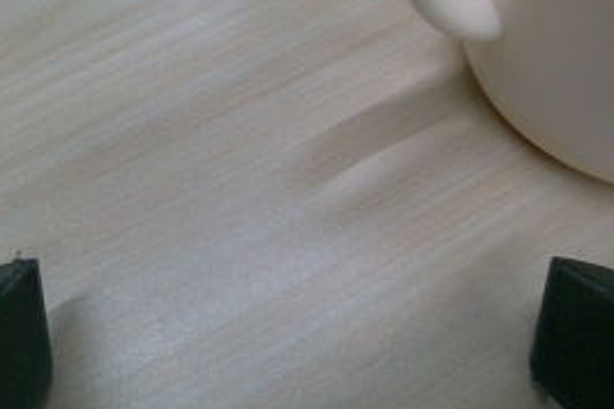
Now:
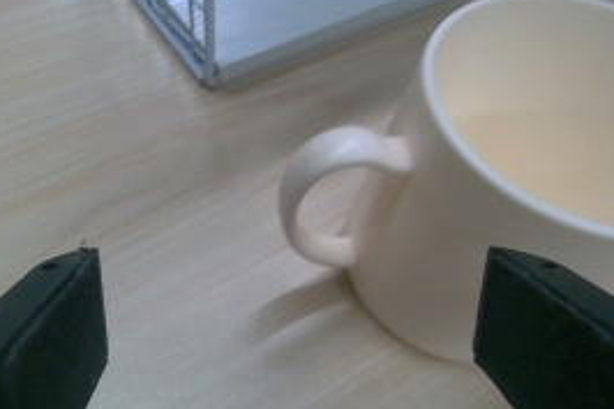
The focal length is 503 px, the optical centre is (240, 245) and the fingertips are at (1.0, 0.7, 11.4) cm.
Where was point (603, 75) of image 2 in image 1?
out of view
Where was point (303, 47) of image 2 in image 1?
out of view
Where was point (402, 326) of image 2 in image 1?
[568, 147]
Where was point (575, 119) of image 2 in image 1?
out of view
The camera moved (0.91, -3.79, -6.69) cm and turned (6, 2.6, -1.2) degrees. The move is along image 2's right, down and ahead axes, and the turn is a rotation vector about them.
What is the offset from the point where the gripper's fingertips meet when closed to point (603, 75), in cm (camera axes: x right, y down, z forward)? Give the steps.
Match in image 1: out of view, so can't triangulate
Depth by eye ≈ 15.3 cm
Right of the camera ≈ 11.2 cm
Down from the camera ≈ -5.2 cm
Offset = (right, down, depth) − fingertips = (11.2, -5.2, 15.3) − (1.0, 0.7, 11.4) = (10.2, -5.9, 3.9) cm
Between the fingers? no
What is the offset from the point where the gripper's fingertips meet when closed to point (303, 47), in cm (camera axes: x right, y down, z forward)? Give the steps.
Match in image 1: out of view, so can't triangulate
Depth by eye ≈ 24.3 cm
Right of the camera = (x − centre x) × depth / focal length = (303 − 240) × 24.3 / 503 = 3.0 cm
Down from the camera = (y − centre y) × depth / focal length = (47 − 245) × 24.3 / 503 = -9.6 cm
Offset = (right, down, depth) − fingertips = (3.0, -9.6, 24.3) − (1.0, 0.7, 11.4) = (2.0, -10.3, 12.9) cm
Between the fingers? no
